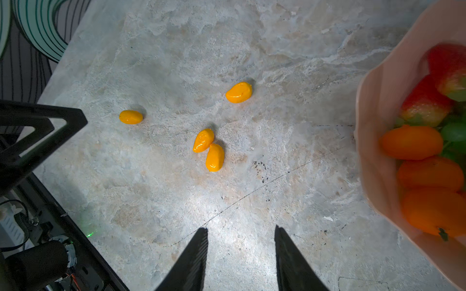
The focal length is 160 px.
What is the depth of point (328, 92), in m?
0.226
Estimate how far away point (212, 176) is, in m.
0.255
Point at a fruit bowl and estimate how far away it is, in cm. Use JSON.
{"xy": [387, 84], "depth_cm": 17.7}
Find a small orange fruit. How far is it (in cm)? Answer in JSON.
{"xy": [408, 142], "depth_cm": 15.5}
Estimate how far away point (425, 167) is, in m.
0.156
